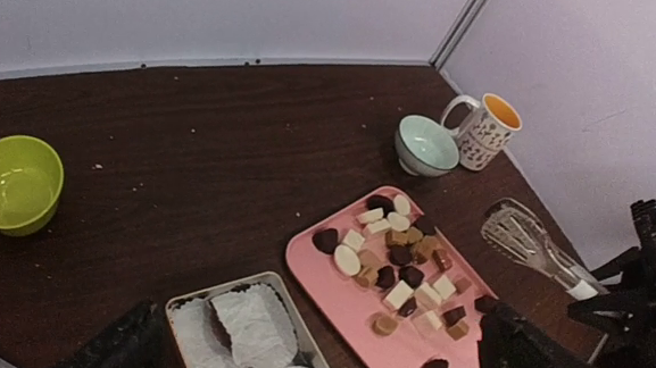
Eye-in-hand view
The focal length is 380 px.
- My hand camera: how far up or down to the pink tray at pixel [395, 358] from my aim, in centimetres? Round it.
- down by 30cm
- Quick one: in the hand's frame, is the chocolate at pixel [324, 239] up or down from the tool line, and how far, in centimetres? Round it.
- down by 21cm
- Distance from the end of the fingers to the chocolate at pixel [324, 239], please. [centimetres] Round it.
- 35cm
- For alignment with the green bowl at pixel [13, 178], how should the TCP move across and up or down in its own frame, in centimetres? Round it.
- left by 34cm, then down by 10cm
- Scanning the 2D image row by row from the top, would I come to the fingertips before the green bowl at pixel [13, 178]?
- no
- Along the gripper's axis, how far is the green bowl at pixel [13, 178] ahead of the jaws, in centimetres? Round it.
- 21cm
